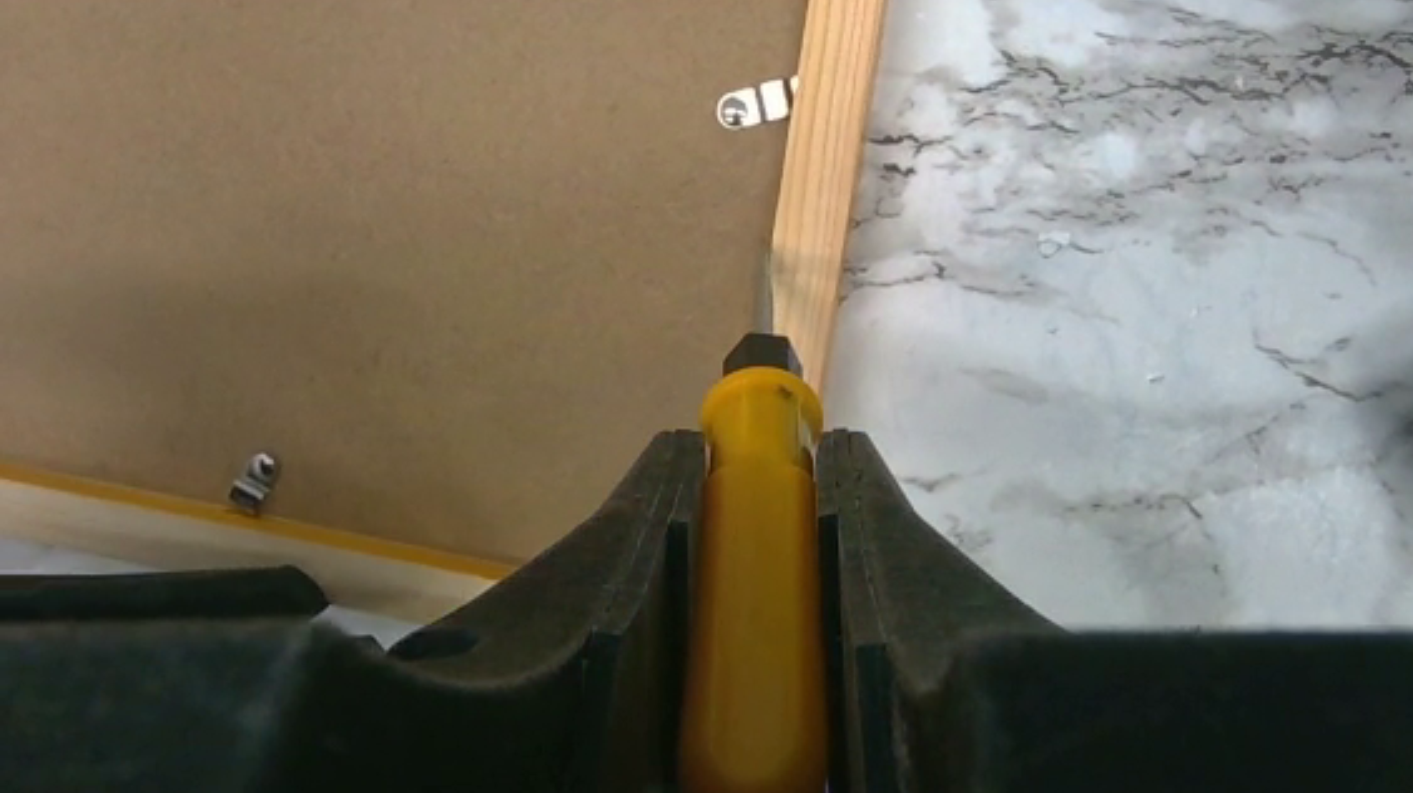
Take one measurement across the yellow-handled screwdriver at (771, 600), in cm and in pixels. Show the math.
Real size ~ 1.4 cm
Opposite edges: (692, 596), (820, 604)
Size in the image = sqrt((820 - 692)**2 + (604 - 596)**2) = 128 px
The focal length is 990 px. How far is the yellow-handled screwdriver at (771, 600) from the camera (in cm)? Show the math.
Depth = focal length * real size / size in the image = 990 * 1.4 / 128 = 10.8 cm
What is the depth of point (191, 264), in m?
0.229
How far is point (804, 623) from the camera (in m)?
0.105
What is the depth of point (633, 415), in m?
0.223
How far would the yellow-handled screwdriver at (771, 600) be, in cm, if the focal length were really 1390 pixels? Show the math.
Depth = focal length * real size / size in the image = 1390 * 1.4 / 128 = 15.2 cm
